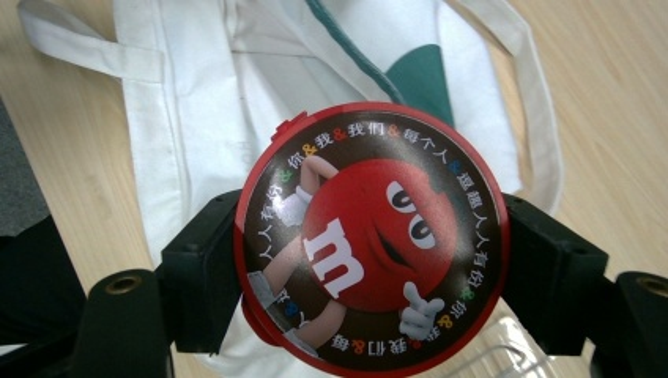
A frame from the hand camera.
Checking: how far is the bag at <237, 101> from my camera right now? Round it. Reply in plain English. The bag at <237, 101> is at a depth of 0.27 metres.
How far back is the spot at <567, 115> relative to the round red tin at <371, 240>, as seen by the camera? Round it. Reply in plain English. In this image, the spot at <567, 115> is behind the round red tin at <371, 240> by roughly 0.22 metres.
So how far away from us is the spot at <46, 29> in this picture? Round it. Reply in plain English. The camera is separated from the spot at <46, 29> by 0.24 metres.
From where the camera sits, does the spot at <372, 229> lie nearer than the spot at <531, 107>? yep
